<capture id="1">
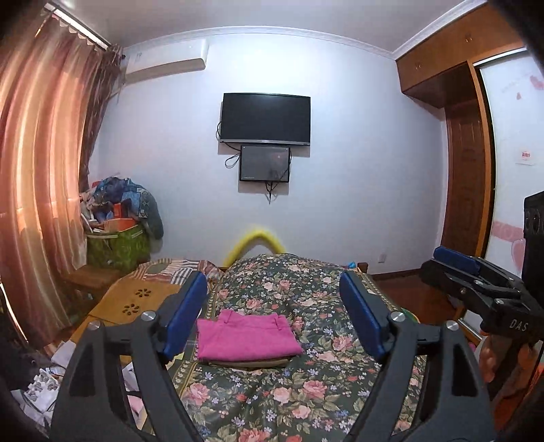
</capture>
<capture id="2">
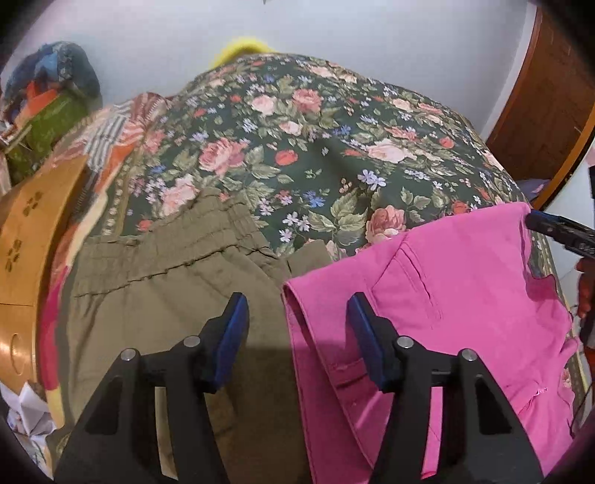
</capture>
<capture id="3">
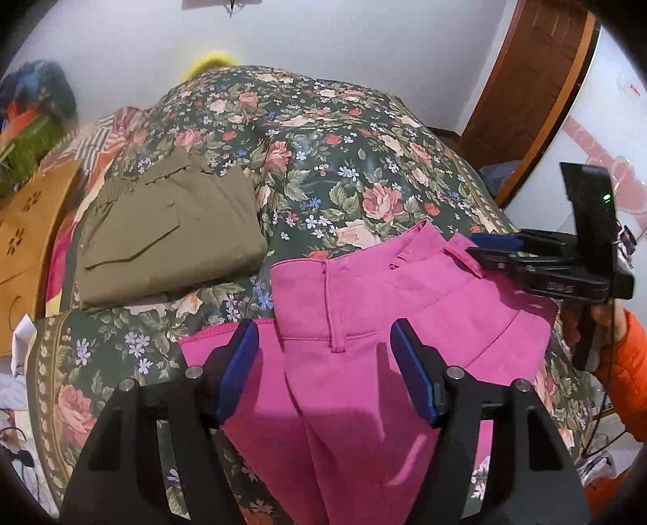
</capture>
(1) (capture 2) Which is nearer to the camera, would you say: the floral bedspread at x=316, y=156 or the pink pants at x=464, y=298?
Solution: pink pants
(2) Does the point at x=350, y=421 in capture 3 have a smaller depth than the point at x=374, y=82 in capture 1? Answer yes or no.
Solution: Yes
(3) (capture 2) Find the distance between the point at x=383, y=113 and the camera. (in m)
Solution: 0.32
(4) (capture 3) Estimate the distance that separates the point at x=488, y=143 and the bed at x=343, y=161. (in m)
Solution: 2.12
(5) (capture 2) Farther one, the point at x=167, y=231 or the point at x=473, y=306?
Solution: point at x=167, y=231
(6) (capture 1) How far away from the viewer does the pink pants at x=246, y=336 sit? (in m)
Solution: 0.47
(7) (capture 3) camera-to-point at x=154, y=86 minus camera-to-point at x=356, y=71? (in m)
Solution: -0.41
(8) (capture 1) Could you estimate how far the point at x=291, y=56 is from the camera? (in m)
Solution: 1.49
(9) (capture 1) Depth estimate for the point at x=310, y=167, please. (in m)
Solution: 1.70
